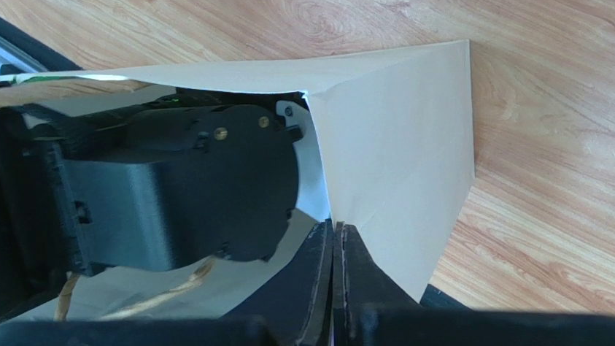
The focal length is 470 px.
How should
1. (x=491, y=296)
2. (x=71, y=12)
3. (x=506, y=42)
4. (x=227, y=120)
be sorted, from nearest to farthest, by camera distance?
(x=227, y=120) → (x=506, y=42) → (x=491, y=296) → (x=71, y=12)

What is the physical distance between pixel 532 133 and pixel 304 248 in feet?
0.960

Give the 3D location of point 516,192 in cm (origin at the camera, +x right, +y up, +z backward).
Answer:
(16.7, -1.5, -36.5)

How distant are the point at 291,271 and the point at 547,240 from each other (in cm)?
32.9

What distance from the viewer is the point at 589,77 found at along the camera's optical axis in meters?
0.320

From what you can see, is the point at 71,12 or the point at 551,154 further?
the point at 71,12

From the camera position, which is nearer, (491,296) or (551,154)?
(551,154)

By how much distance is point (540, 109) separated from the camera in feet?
1.121

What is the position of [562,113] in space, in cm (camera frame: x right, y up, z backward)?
(18.7, 4.4, -33.5)

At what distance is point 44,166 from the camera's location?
0.170 m

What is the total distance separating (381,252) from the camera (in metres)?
0.184

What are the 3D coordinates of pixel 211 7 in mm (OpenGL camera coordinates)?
(-90, 157, -454)

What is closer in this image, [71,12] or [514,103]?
[514,103]

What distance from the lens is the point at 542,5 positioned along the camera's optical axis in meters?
0.323

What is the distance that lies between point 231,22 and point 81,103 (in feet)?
0.943

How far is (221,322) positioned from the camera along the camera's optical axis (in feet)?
0.114

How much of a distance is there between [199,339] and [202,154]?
0.393 ft

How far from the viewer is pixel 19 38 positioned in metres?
0.610

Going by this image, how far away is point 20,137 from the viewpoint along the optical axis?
0.569ft

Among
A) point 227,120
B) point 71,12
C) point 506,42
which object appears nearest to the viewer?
point 227,120

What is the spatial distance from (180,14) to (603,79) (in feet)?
1.240

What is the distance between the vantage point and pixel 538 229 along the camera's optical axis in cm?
36.5

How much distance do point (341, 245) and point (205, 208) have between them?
5.2 cm
